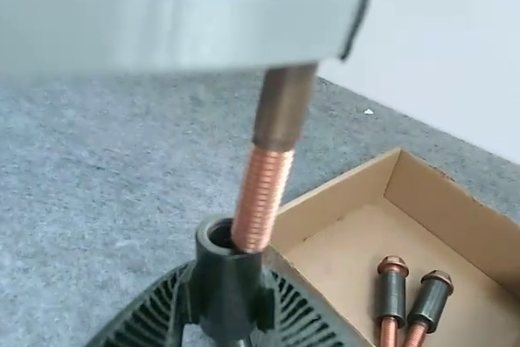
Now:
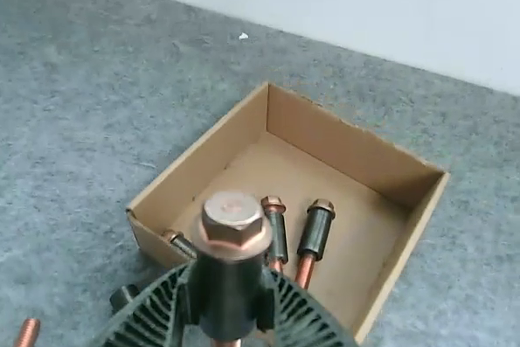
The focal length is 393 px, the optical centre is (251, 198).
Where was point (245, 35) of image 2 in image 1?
[370, 111]
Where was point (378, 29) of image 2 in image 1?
[508, 130]
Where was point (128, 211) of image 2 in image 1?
hidden
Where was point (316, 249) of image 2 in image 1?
[430, 318]
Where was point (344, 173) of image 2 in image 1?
[462, 255]
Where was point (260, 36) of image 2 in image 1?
[385, 115]
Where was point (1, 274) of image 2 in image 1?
[117, 257]
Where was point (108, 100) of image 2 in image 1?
[239, 138]
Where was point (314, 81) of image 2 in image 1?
[434, 164]
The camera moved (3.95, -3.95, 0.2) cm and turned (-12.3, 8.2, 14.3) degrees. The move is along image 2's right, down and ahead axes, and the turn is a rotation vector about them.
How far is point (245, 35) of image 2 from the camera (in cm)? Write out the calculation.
In image 1: (370, 111)
Lens distortion: small
Without the rotation = (370, 111) rotated by (12.3, -8.2, -14.3) degrees = (281, -1)
Parallax in x = 281 - 245 = 36 px
Pixels from centre = 281 - 251 = 30 px
Depth = (focal length * move right - pixels from centre * move ahead) / parallax = (393 * 3.95 - 30 * 0.2) / 36 = (1552.35 - 6) / 36 = 1546.35 / 36 = 43.0 cm
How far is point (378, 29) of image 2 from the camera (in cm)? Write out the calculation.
In image 1: (508, 130)
Lens distortion: small
Without the rotation = (508, 130) rotated by (12.3, -8.2, -14.3) degrees = (416, -8)
Parallax in x = 416 - 378 = 38 px
Pixels from centre = 416 - 251 = 165 px
Depth = (focal length * move right - pixels from centre * move ahead) / parallax = (393 * 3.95 - 165 * 0.2) / 38 = (1552.35 - 33) / 38 = 1519.35 / 38 = 40.0 cm
